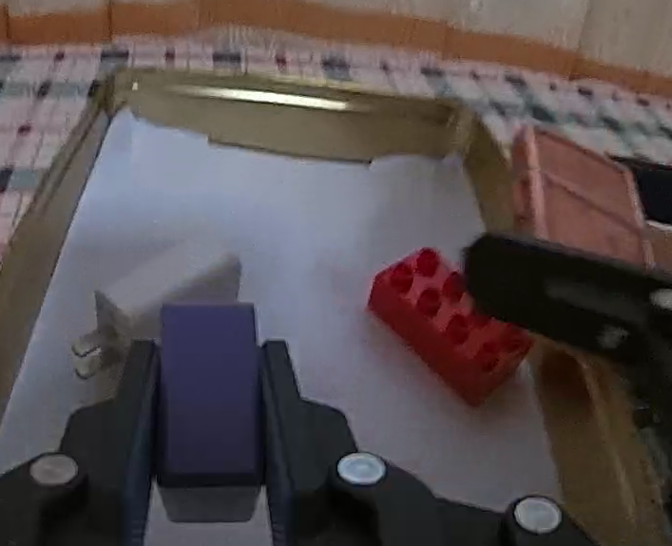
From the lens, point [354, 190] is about 30.2 centimetres away.
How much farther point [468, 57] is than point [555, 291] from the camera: 38.7 centimetres.
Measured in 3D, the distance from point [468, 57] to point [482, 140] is 24.1 centimetres.
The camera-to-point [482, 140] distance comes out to 29.0 centimetres.
